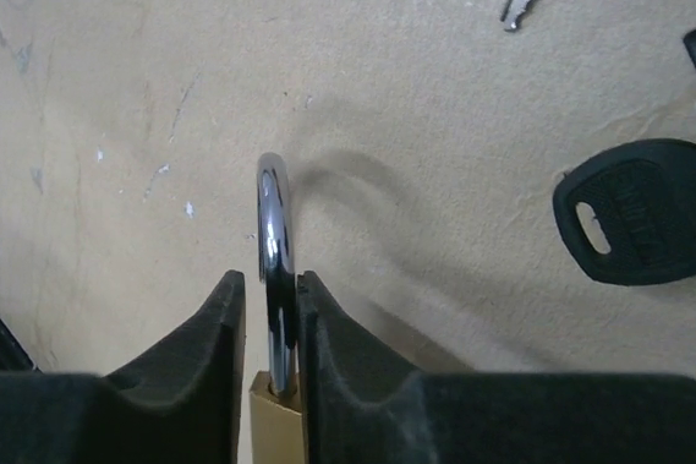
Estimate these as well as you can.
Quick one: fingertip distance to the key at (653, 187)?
9.1 cm
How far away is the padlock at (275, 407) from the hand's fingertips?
3.5 cm
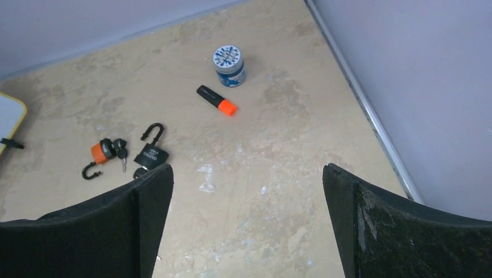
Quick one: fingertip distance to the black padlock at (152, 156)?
41.4 cm
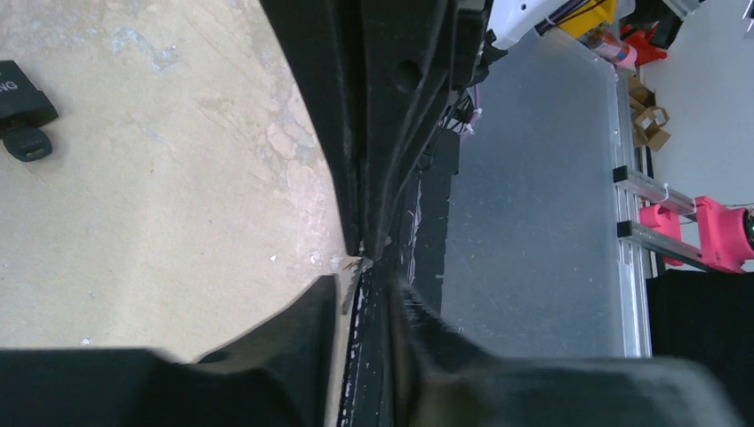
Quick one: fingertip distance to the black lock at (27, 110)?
32.3 cm
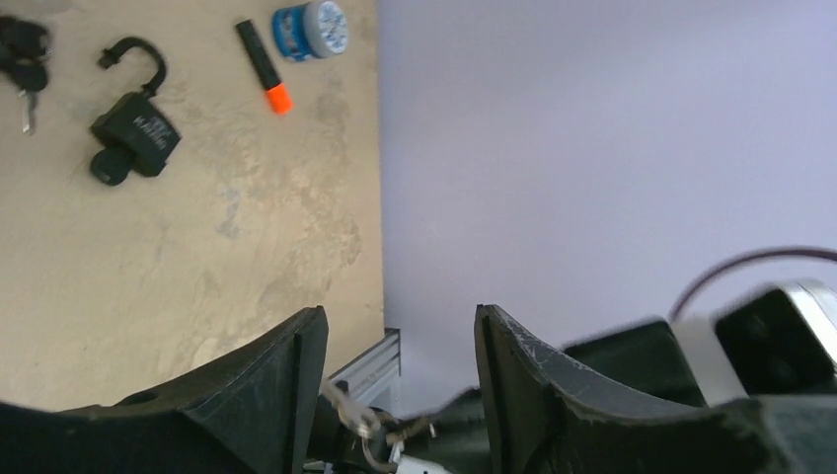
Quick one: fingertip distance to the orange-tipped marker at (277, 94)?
44.6 cm
